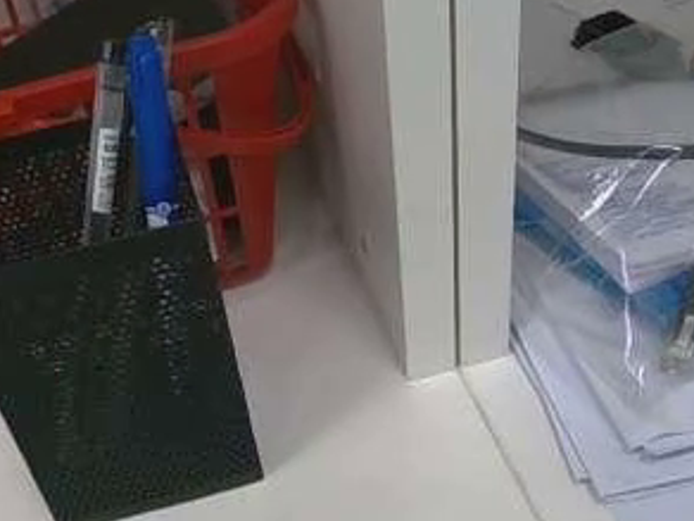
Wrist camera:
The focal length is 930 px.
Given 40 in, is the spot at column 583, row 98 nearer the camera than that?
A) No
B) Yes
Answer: B
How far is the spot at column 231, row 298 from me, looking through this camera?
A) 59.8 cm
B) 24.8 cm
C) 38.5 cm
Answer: C
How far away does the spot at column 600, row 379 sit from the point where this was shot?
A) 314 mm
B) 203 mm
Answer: A
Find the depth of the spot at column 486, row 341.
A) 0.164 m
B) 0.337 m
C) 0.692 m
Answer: B
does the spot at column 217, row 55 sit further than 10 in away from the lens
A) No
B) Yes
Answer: B
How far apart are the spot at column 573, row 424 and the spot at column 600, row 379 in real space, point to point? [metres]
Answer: 0.017 m
